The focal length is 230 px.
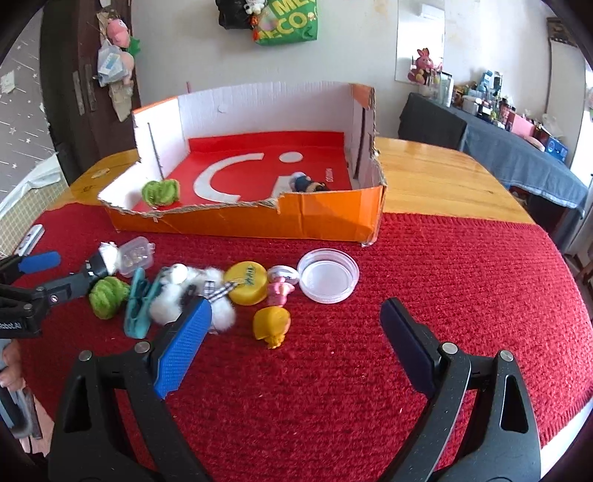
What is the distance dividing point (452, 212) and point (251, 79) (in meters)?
1.35

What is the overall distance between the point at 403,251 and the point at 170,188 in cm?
23.7

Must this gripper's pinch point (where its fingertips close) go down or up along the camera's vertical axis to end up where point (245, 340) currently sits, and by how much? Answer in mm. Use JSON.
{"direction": "down", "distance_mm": 26}

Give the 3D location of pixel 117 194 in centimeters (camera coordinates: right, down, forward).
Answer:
(-20.6, -4.9, 20.4)

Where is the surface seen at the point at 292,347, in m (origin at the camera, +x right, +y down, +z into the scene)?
(-0.001, 0.065, 0.123)

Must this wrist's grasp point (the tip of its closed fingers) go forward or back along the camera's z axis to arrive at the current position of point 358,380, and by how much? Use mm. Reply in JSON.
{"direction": "back", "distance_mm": 23}

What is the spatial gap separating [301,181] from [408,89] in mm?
1310

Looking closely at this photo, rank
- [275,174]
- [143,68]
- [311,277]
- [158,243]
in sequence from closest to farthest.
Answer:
[311,277] → [158,243] → [275,174] → [143,68]

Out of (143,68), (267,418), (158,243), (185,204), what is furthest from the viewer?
(143,68)

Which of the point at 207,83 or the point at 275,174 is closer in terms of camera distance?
the point at 275,174

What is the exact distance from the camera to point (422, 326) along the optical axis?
0.249 feet

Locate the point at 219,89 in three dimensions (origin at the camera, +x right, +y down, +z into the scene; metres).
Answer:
(-0.115, -0.225, 0.284)

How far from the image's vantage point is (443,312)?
0.432 ft

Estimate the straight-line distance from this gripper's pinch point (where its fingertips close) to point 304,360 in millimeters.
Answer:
36

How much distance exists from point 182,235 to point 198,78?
4.799 feet

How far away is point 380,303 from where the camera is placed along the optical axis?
0.14 metres

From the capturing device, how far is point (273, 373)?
0.11 meters

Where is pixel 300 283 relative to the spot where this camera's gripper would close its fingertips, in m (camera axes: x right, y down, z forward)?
(0.003, -0.005, 0.021)

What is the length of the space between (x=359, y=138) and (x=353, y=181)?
52 millimetres

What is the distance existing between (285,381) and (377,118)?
1428 millimetres

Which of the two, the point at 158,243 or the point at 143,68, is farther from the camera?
the point at 143,68

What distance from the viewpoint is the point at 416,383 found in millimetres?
62

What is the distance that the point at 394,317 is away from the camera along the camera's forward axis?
8.8 cm

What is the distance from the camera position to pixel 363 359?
115 mm

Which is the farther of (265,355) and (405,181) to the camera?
(405,181)

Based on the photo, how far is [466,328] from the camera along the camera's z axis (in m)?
0.12

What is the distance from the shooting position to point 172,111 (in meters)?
0.28
